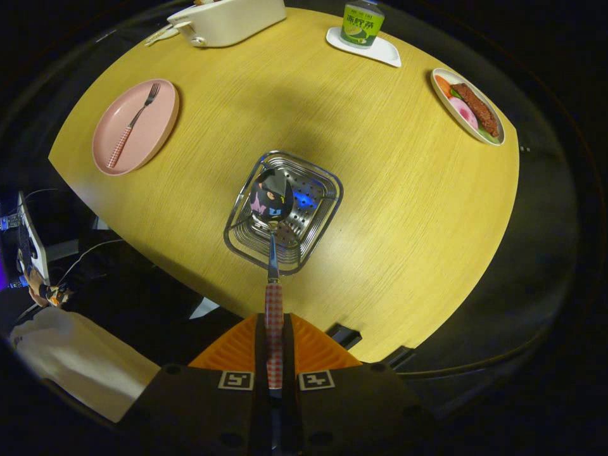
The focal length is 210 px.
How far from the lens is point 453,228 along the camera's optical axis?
0.269 metres

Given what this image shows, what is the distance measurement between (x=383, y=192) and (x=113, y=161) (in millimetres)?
431

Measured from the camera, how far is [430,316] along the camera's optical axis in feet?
0.971

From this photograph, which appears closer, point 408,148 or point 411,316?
point 408,148

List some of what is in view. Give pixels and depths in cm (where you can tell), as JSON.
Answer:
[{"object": "spoon", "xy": [272, 253]}, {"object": "wooden table", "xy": [405, 209], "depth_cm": 26.3}, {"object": "wire cutlery holder", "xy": [246, 237]}, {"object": "fork", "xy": [130, 126], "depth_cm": 21.7}, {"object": "pink plate", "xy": [164, 130], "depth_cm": 21.2}]

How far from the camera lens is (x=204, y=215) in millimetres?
257

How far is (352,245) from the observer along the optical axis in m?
0.269

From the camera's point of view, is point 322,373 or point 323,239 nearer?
point 322,373

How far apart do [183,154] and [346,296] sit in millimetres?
331

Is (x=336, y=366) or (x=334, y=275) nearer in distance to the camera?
(x=336, y=366)

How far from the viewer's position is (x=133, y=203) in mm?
247

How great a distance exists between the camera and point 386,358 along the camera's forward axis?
302mm

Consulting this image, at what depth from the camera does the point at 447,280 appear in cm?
28.4

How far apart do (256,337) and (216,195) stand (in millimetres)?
216

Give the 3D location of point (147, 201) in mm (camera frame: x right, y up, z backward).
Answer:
(-234, 50, -249)

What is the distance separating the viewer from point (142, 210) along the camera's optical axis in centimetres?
25.0

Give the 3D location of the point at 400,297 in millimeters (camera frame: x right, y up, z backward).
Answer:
(155, -121, -285)

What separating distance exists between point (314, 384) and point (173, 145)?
340mm
